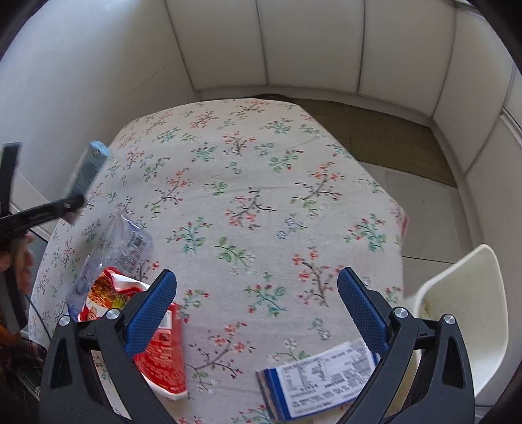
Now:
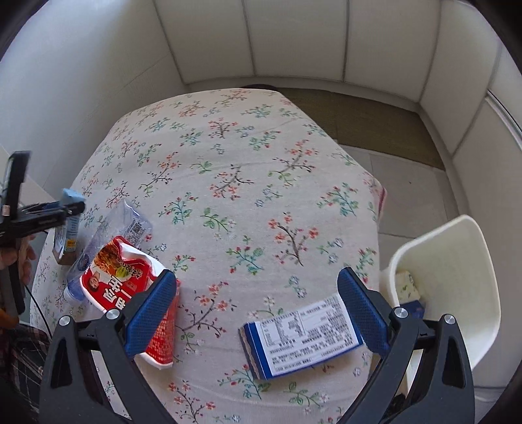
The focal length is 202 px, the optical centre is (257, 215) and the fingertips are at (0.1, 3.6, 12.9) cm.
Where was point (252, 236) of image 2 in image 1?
[273, 273]
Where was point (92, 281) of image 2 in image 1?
[90, 317]
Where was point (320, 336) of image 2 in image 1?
[343, 380]
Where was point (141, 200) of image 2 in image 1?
[148, 221]
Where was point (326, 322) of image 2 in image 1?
[349, 366]
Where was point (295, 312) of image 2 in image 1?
[319, 358]
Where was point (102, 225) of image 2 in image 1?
[104, 244]
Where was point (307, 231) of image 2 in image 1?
[334, 269]
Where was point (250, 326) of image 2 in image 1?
[271, 372]
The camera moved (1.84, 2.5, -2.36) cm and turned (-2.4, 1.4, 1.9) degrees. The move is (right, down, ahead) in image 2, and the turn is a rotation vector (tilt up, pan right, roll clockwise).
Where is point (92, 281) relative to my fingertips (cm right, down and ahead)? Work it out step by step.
Match in image 1: (90, 317)
Lens distortion: too large to triangulate
Depth by eye ~ 15.3 cm
Right of the camera ~ -17.7 cm
Down from the camera ~ 7.1 cm
Offset = (right, down, depth) - fingertips = (-17.7, 7.1, 15.3) - (0.1, 3.6, 12.9) = (-17.8, 3.5, 2.4) cm
Between the fingers? no
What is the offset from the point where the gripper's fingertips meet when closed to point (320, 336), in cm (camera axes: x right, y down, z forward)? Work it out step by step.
Match in image 1: (343, 380)
Lens distortion: too large to triangulate
Depth by eye ~ 14.2 cm
Right of the camera ~ 5.4 cm
Down from the camera ~ 10.2 cm
Offset = (right, down, depth) - fingertips = (5.4, 10.2, 14.2) - (0.1, 3.6, 12.9) = (5.3, 6.6, 1.3) cm
Between the fingers? no
